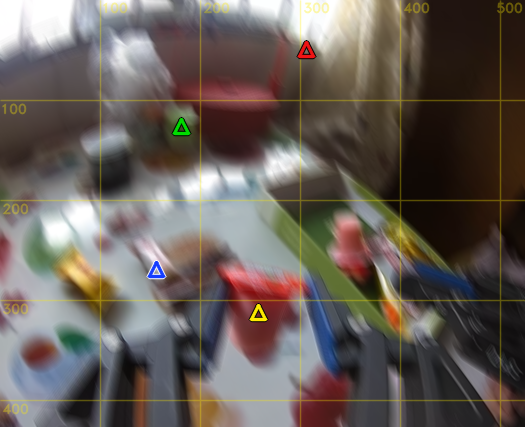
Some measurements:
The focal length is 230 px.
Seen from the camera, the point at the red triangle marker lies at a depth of 621 mm.
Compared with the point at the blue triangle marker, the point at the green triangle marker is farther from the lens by 155 mm.
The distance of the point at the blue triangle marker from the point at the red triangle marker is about 772 mm.
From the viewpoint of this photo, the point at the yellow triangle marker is 102 mm away.
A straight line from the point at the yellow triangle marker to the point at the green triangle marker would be 327 mm long.
